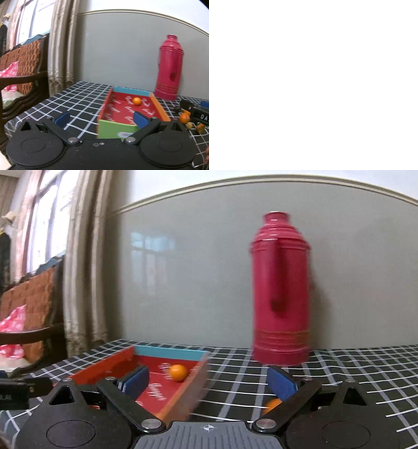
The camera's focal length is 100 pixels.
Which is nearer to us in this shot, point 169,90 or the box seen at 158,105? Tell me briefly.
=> Should be the box seen at 158,105.
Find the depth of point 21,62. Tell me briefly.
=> I'd say 68.7 centimeters.
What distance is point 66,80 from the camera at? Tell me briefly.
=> That's 64.5 centimeters.
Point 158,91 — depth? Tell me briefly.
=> I'd estimate 46.9 centimeters.
